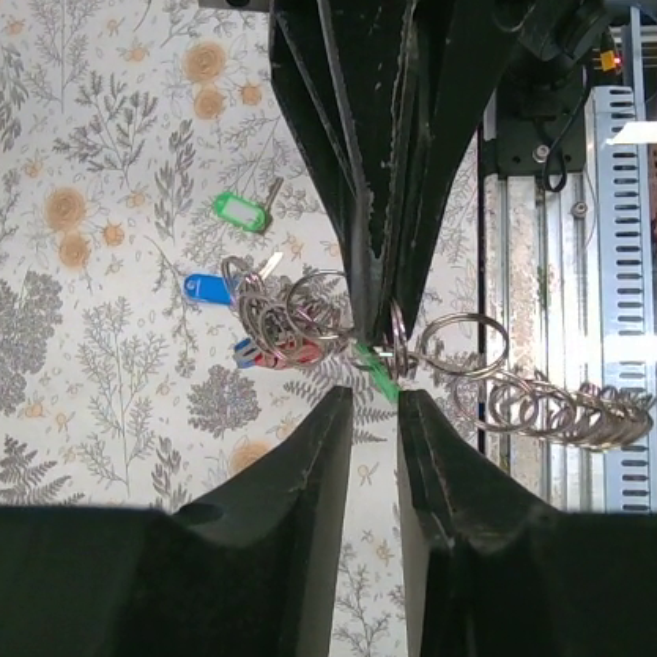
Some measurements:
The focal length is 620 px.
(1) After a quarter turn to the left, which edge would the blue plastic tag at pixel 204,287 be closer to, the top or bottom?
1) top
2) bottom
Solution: 2
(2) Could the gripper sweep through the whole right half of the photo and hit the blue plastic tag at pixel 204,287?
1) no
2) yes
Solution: 1
